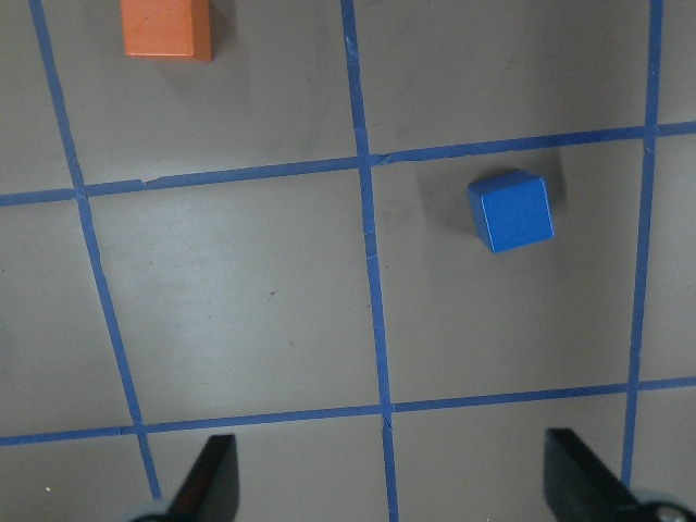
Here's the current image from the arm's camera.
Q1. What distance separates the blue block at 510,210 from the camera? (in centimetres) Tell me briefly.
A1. The blue block at 510,210 is at a depth of 38.3 centimetres.

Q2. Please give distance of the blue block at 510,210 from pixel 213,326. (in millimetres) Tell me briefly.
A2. The distance of the blue block at 510,210 from pixel 213,326 is about 280 millimetres.

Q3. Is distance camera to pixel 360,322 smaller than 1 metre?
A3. yes

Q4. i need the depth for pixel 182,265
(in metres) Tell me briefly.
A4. Pixel 182,265 is at a depth of 0.451 metres.

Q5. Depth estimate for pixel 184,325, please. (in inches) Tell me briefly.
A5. Pixel 184,325 has a depth from the camera of 18.4 inches.

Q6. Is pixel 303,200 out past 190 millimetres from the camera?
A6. yes

